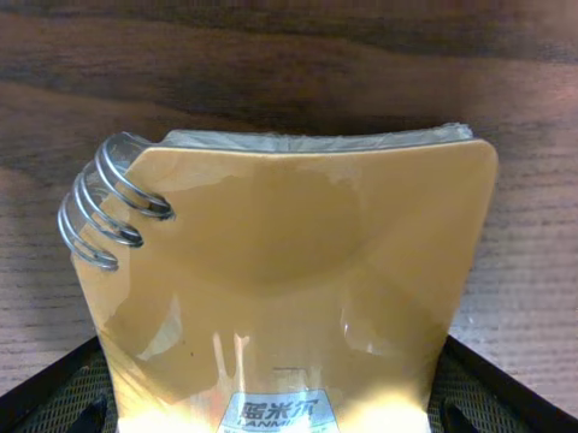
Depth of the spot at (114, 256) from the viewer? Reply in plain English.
The depth is 7.5 cm.
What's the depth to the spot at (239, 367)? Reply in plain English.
Around 8.3 cm.
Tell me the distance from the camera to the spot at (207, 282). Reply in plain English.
7.7 cm.
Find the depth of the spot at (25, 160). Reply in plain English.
About 7.6 cm from the camera.
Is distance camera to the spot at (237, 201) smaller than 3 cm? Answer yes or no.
no
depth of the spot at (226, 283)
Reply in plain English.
Somewhere near 7.7 cm.
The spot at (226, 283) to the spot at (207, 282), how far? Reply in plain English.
Roughly 0.4 cm in a straight line.
